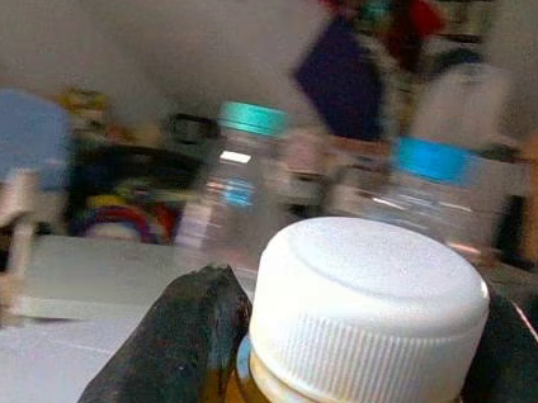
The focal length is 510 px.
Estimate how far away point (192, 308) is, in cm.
7.0
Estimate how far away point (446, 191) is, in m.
0.226
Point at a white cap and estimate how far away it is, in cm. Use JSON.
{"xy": [371, 311], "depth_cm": 5.8}
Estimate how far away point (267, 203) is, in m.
0.303
